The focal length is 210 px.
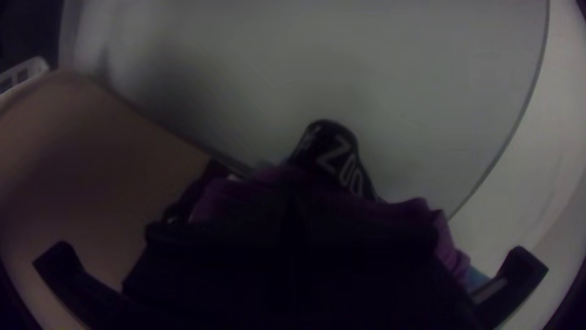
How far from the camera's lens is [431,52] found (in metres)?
0.349

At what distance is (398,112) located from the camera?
1.409ft

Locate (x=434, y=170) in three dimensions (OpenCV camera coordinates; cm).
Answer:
(38.1, 8.3, 46.9)

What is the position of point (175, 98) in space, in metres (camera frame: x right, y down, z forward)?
(-0.348, -0.124, 0.540)

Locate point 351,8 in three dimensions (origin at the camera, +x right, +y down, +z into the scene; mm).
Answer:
(118, -267, 353)

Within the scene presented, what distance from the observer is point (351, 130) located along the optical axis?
0.477 meters

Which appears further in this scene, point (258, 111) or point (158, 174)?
point (258, 111)

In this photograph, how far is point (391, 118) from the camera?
43.9 centimetres

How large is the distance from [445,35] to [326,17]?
0.268 meters

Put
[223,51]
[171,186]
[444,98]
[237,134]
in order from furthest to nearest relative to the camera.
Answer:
[237,134], [223,51], [444,98], [171,186]

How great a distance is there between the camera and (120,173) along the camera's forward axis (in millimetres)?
277

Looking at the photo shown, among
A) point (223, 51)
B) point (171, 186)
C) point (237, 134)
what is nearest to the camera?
point (171, 186)

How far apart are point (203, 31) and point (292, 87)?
269 mm

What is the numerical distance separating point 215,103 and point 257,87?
5.20 inches

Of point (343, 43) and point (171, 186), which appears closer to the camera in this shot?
point (171, 186)

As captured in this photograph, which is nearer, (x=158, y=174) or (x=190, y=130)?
(x=158, y=174)

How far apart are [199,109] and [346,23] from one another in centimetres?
43.2

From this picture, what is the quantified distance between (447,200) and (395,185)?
201mm

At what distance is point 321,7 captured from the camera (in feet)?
1.197

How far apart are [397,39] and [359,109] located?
178 mm

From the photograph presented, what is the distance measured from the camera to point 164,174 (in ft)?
1.082

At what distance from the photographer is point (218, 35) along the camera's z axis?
434 millimetres

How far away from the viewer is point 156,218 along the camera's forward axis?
25.5cm
